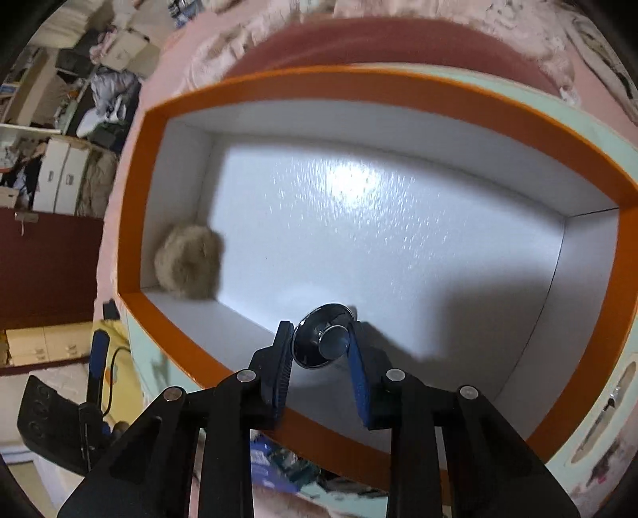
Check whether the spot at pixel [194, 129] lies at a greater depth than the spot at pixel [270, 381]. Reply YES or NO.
YES

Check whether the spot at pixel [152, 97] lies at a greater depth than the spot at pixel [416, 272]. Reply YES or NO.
YES

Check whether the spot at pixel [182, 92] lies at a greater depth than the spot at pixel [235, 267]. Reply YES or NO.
YES

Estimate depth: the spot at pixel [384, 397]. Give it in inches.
2.8 inches

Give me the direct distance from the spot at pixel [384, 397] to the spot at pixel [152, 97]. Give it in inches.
40.0 inches

